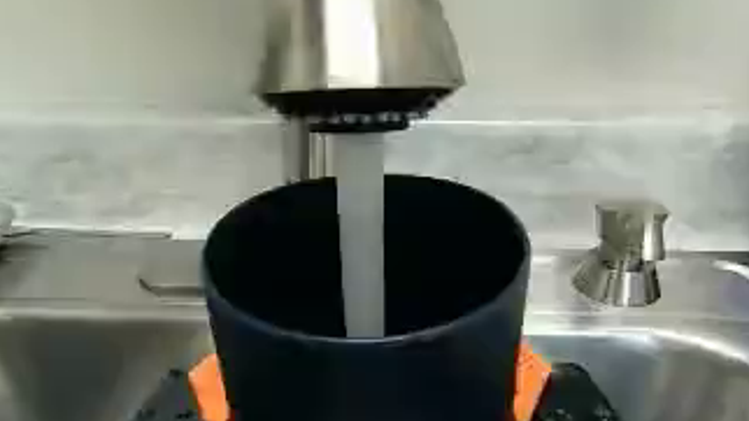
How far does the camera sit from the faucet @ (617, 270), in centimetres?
35.3
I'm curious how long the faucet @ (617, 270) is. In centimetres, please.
6.5
